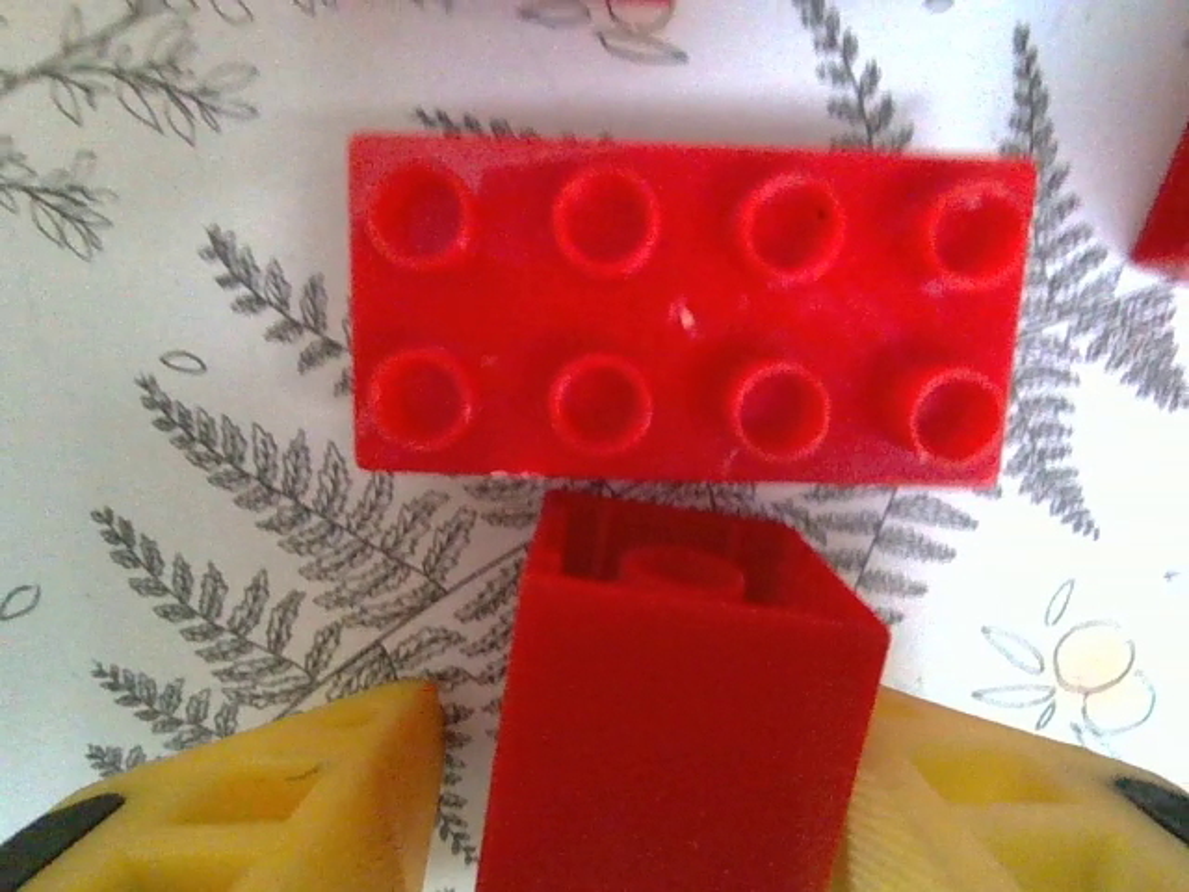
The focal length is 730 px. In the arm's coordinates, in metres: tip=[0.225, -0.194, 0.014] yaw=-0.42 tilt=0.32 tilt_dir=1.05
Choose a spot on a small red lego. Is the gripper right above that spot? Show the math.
Small red lego: at (679, 725)
Spot straight below the gripper: (614, 712)
Error right in the image ≈ 0.006 m
Error up in the image ≈ 0.015 m
Image right, in the arm's axes = (cos(yaw), sin(yaw)) = (cos(-0.42), sin(-0.42)) = (0.913, -0.408)
Image up, in the arm's axes = (-sin(yaw), cos(yaw)) = (0.408, 0.913)
Move = error right × image right + error up × image up = 0.006 × (0.913, -0.408) + 0.015 × (0.408, 0.913) = (0.012, 0.011) m
New position = tip + move = (0.225, -0.194) + (0.012, 0.011) = (0.237, -0.183) m
Distance to move = √(0.012² + 0.011²) = 0.016 m
Lined up (within 0.02 m)? 0.016 < 0.02, so yes
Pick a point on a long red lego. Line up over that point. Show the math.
Long red lego: at (688, 316)
Spot straight below the gripper: (614, 712)
Error right in the image ≈ 0.008 m
Error up in the image ≈ 0.049 m
Image right, in the arm's axes = (cos(yaw), sin(yaw)) = (cos(-0.42), sin(-0.42)) = (0.913, -0.408)
Image up, in the arm's axes = (-sin(yaw), cos(yaw)) = (0.408, 0.913)
Move = error right × image right + error up × image up = 0.008 × (0.913, -0.408) + 0.049 × (0.408, 0.913) = (0.027, 0.041) m
New position = tip + move = (0.225, -0.194) + (0.027, 0.041) = (0.252, -0.153) m
Distance to move = √(0.027² + 0.041²) = 0.049 m
Lined up already (within 0.02 m)? 0.049 ≥ 0.02, so no
